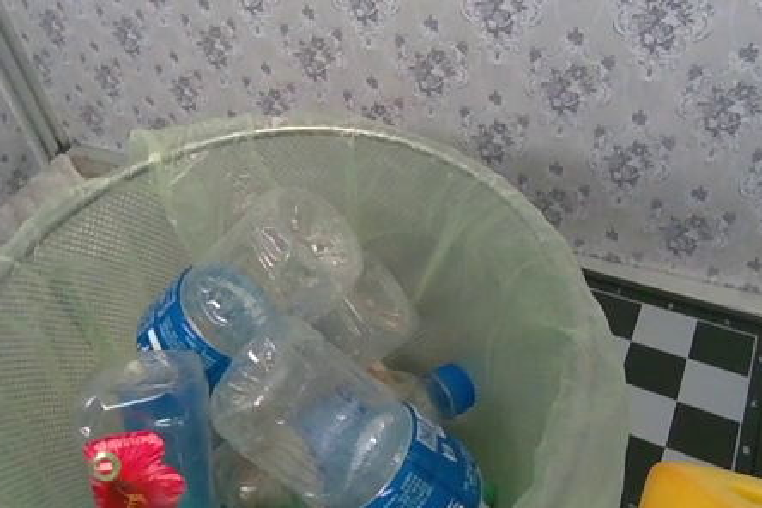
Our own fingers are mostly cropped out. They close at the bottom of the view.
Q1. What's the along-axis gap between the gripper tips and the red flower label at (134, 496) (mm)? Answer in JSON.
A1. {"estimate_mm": 147}

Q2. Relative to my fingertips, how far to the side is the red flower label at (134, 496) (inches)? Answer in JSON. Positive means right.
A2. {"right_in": -2.9}

